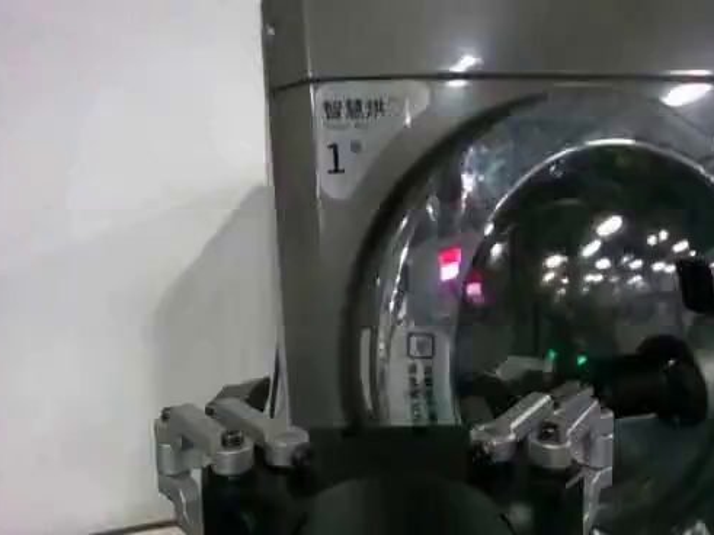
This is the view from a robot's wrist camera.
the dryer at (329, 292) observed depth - 50.5 cm
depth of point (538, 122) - 51.8 cm
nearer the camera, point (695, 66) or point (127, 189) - Point (695, 66)
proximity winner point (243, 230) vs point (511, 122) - Point (511, 122)
